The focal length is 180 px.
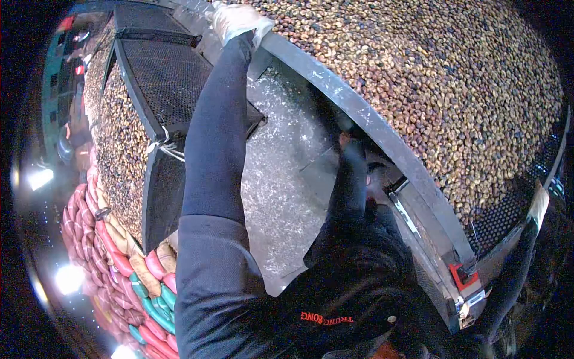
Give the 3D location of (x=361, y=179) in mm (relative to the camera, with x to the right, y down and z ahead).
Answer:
(260, 20, 732)

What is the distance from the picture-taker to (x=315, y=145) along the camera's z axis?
1.31 m

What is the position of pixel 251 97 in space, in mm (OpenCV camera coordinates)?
(-362, -602, 1307)

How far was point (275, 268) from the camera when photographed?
187.0 cm

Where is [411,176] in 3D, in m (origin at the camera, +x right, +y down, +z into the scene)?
(0.212, 0.004, 0.296)

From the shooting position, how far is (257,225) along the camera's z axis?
5.707ft

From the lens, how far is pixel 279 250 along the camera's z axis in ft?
5.79

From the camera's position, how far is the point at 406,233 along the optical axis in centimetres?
120.8

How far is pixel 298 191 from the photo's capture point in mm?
1472

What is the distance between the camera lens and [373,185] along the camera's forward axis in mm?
1199

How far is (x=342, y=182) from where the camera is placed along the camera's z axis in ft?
2.16

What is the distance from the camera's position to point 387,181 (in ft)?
3.95
